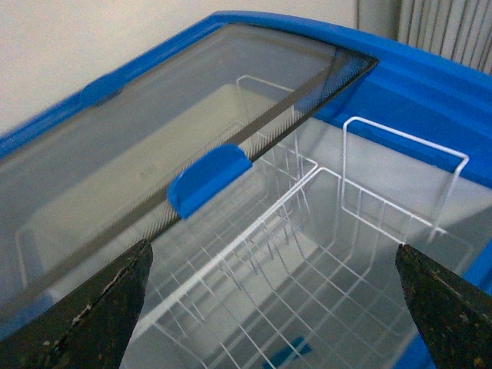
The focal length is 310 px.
### Say whether the chest freezer is less than 0.17 m from the pincer tips. Yes or no?
No

